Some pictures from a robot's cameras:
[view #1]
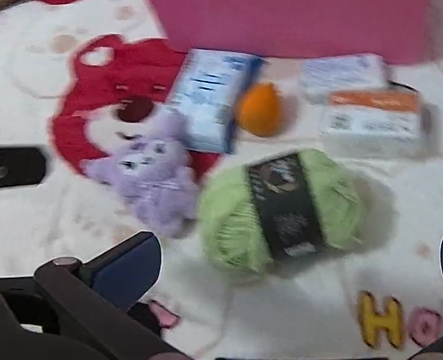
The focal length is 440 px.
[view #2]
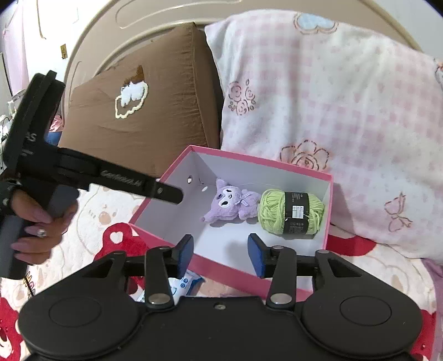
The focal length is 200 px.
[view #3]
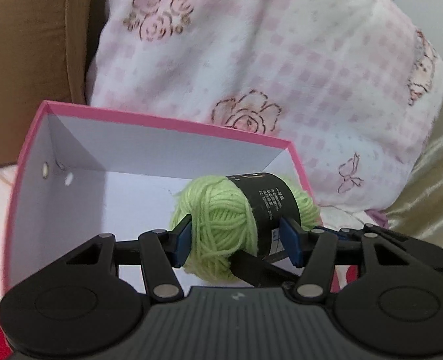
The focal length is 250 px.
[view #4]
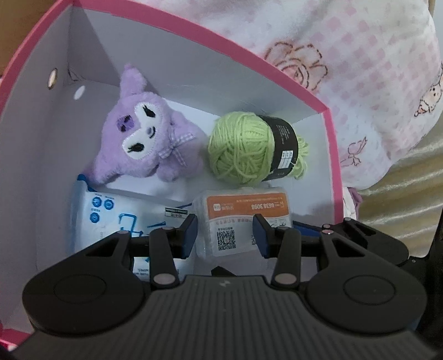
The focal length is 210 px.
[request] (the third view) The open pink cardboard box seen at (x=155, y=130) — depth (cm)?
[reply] 24 centimetres
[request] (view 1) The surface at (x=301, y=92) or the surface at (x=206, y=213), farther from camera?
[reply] The surface at (x=301, y=92)
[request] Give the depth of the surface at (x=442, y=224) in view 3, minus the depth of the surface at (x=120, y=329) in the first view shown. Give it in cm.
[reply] 44 centimetres
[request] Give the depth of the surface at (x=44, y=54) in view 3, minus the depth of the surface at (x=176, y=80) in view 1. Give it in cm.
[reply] -32 centimetres
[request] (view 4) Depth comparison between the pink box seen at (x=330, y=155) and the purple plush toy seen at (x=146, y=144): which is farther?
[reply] The pink box
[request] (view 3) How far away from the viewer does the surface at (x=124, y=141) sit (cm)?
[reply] 24 centimetres
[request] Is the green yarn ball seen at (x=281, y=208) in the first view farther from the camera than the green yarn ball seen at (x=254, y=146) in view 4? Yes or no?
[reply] Yes
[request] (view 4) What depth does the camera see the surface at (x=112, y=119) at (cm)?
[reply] 15 centimetres
